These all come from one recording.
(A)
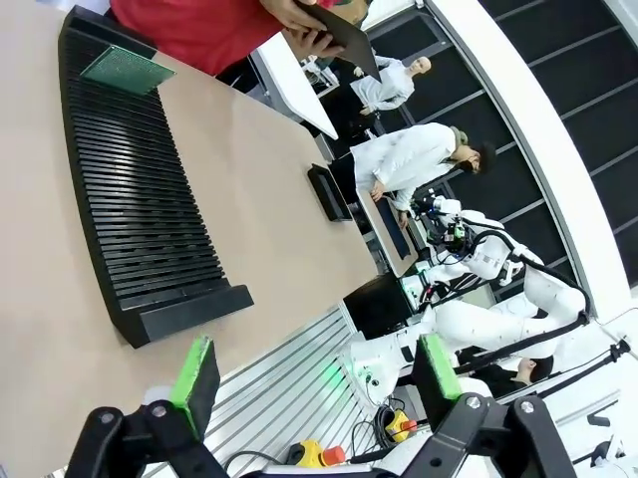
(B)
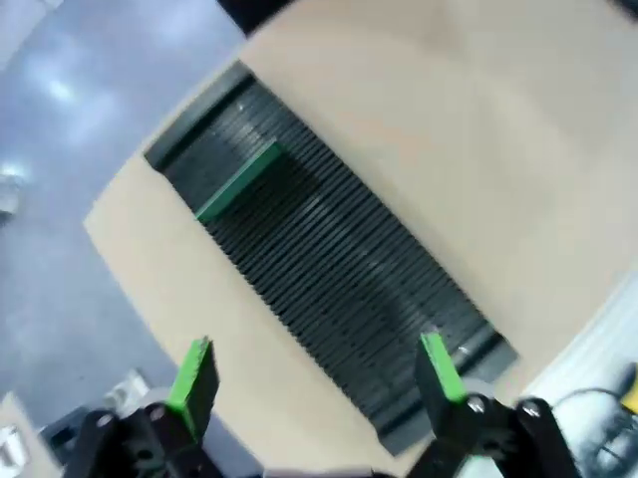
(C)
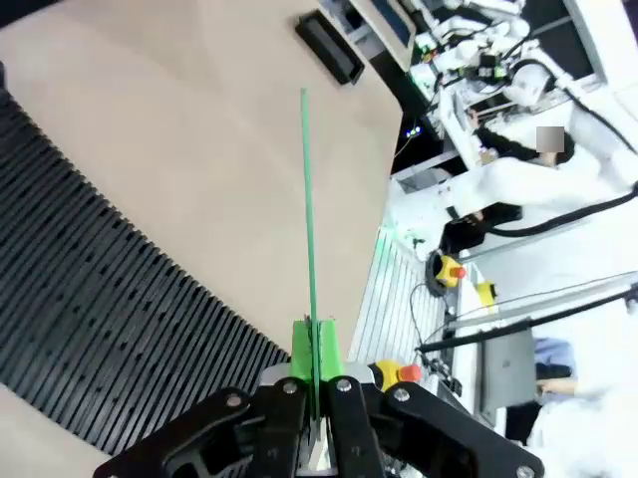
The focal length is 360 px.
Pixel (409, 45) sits 197 cm from the camera.
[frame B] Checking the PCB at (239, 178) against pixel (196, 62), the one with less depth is the PCB at (239, 178).
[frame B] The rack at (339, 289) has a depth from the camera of 39 cm.
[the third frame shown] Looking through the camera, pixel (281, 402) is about 10 cm away.
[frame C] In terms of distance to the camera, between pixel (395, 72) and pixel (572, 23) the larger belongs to pixel (572, 23).
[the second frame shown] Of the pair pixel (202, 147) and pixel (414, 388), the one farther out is pixel (202, 147).
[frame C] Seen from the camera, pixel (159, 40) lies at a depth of 39 cm.
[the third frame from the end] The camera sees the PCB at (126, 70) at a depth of 39 cm.
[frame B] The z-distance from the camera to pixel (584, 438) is 46 cm.
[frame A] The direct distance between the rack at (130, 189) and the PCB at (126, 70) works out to 18 cm.
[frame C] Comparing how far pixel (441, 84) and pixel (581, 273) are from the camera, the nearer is pixel (441, 84).
